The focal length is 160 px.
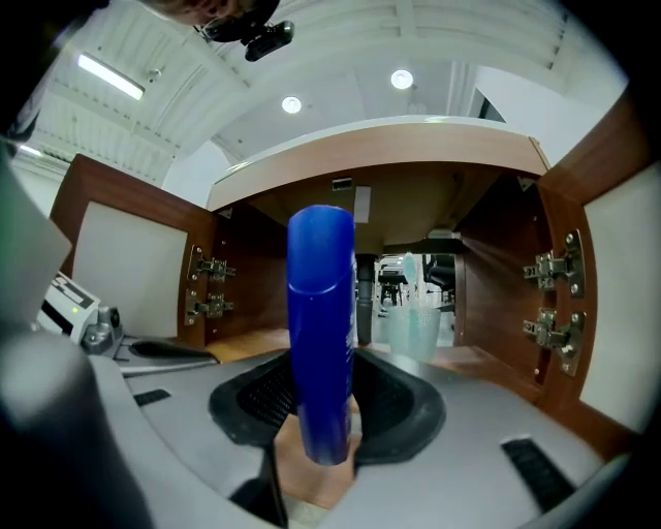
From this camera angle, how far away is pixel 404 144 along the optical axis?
13.4 cm

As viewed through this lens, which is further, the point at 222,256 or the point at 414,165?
the point at 222,256

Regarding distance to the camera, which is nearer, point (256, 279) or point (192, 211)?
point (192, 211)

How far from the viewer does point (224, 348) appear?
25.6 cm

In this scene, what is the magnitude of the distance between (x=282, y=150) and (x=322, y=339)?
0.837ft

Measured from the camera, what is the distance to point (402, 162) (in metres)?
0.135

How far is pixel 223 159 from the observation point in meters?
2.912

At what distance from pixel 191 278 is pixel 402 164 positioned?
353mm

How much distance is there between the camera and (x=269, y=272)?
17.64 inches

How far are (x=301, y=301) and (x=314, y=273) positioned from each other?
0.61 inches

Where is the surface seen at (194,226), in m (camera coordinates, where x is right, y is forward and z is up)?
(-0.242, 0.220, 0.079)

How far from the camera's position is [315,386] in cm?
7.6

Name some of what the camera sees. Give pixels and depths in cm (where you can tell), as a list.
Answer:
- blue bottle (321, 340): 7.5 cm
- clear cup (413, 323)

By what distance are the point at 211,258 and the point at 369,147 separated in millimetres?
319

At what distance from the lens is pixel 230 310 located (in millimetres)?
316

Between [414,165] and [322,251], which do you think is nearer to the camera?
[322,251]

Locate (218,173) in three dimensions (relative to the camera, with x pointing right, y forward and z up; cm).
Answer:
(-261.8, 282.0, 229.5)

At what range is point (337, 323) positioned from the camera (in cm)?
7.5
